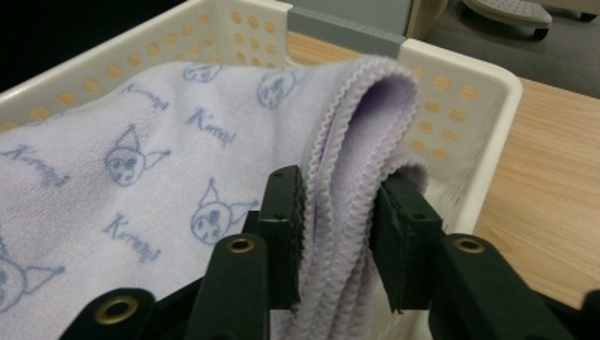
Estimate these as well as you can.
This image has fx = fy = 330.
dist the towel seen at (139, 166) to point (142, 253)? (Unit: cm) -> 3.7
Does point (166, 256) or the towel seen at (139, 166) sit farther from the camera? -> towel seen at (139, 166)
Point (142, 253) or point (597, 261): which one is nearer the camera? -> point (142, 253)
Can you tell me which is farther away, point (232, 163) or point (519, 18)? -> point (519, 18)
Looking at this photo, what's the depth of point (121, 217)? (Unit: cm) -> 11.7
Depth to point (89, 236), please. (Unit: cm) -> 11.0
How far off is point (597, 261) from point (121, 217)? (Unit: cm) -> 24.6
